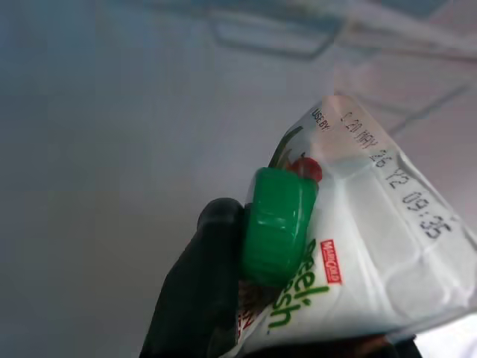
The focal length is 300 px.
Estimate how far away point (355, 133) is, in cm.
7.8
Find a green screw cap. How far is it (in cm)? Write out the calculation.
Pixel: (284, 195)
Edges: (266, 285), (288, 172)
Apparent size = sqrt((288 - 266)^2 + (285 - 172)^2) = 115 px
Actual size ≈ 2.6 cm
Distance = focal length * actual size / apparent size = 300 * 2.6 / 115 = 6.8 cm
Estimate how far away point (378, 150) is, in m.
0.071
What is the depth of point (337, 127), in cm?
8.4
